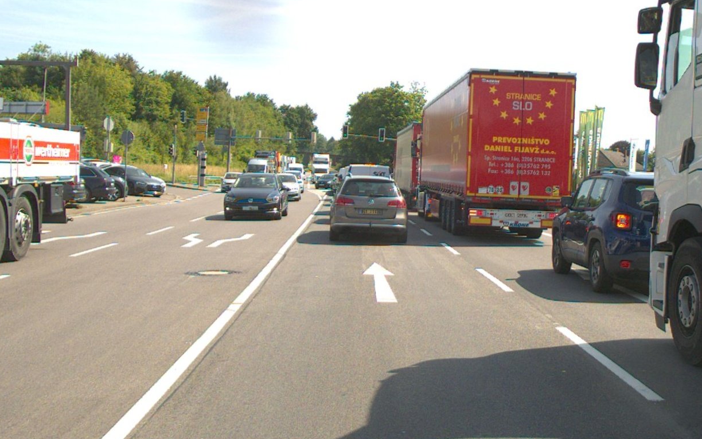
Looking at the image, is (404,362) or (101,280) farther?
(101,280)

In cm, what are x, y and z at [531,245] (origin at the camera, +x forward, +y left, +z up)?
(2108, -415, -56)

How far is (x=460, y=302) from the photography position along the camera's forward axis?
437 inches

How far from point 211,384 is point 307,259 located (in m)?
9.37

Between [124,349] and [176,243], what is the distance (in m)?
11.6

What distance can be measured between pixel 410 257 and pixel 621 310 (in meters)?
6.80

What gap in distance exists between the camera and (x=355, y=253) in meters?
17.6

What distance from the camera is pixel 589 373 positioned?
23.8 ft

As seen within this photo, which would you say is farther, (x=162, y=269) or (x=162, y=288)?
(x=162, y=269)

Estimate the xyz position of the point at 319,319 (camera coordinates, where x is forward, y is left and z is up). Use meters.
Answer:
(9.71, 0.33, -0.99)

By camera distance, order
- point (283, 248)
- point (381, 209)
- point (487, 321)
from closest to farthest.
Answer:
point (487, 321) < point (283, 248) < point (381, 209)

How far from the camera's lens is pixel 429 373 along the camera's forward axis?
7.21 meters

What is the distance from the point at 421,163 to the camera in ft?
117

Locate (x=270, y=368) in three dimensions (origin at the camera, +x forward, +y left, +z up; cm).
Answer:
(741, 63, -112)

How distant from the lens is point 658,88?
844 cm

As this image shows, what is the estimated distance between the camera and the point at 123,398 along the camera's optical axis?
643 centimetres

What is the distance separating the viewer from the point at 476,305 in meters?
10.9

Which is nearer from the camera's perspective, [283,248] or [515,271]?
[515,271]

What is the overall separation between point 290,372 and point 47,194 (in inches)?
435

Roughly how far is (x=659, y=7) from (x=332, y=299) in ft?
16.4

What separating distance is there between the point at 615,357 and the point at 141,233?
1665 cm

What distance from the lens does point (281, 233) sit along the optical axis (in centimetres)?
2286

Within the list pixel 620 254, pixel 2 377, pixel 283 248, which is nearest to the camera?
pixel 2 377
